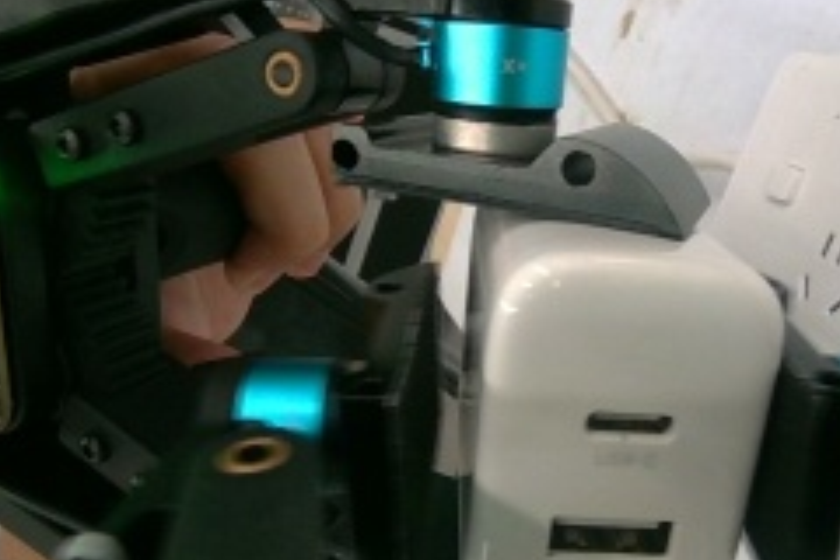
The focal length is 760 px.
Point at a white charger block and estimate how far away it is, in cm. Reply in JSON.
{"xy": [628, 323], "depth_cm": 8.9}
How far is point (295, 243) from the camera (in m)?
0.160
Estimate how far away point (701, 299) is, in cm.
9.0
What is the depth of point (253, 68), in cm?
8.0
